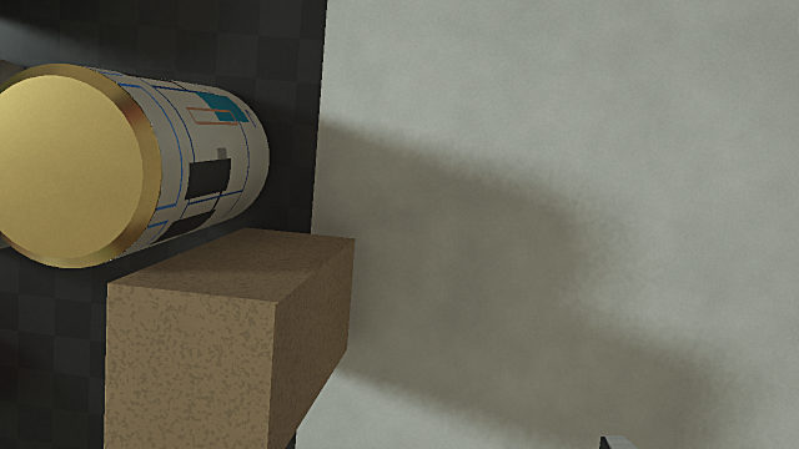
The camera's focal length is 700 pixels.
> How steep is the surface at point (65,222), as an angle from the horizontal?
about 0 degrees
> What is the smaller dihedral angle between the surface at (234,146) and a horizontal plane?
about 90 degrees
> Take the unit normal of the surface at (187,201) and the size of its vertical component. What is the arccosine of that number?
about 90 degrees
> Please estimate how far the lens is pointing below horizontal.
about 80 degrees
